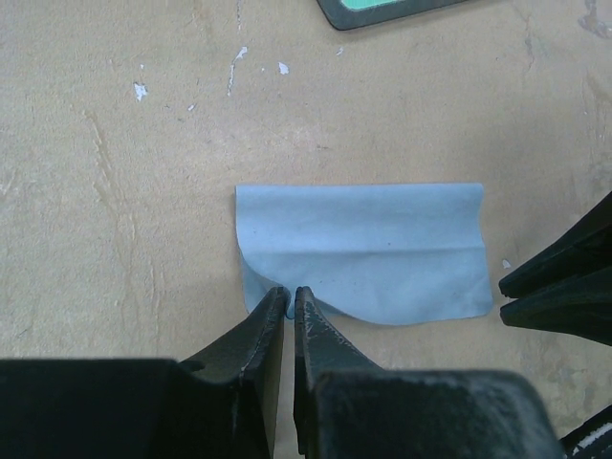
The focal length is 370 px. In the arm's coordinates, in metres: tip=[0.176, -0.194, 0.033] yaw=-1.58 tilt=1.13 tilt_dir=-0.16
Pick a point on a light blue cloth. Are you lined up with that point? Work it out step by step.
Light blue cloth: pixel (387, 253)
Going straight down, the gripper lands at: (278, 299)
Offset right in the picture ~ 0.056 m
Offset up in the picture ~ 0.025 m
Picture right, in the arm's axes = (cos(yaw), sin(yaw)) = (cos(-1.58), sin(-1.58)) = (-0.009, -1.000)
Picture up, in the arm's axes = (-sin(yaw), cos(yaw)) = (1.000, -0.009)
Move = offset right * picture right + offset up * picture up = 0.056 * (-0.009, -1.000) + 0.025 * (1.000, -0.009) = (0.024, -0.056) m
Goal = tip + move = (0.176, -0.194) + (0.024, -0.056) = (0.200, -0.250) m
Distance to move = sqrt(0.024**2 + (-0.056)**2) = 0.061 m
Lined up (within 0.02 m)? 0.061 >= 0.02, so no
